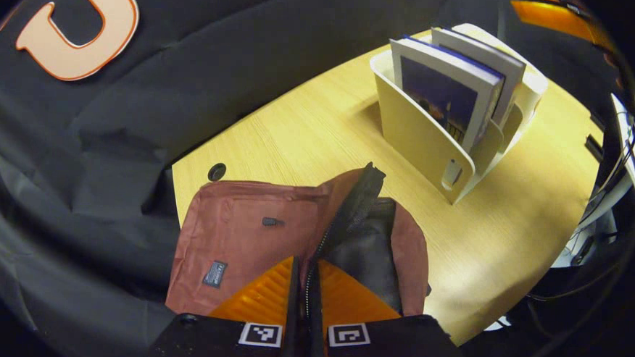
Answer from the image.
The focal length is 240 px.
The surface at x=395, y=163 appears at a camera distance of 45.1cm.
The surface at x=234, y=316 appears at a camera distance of 7.8cm.
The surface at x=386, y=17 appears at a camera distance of 52.3cm.
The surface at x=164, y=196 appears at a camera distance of 57.8cm.
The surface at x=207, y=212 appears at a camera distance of 38.4cm.
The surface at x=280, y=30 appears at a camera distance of 41.4cm.
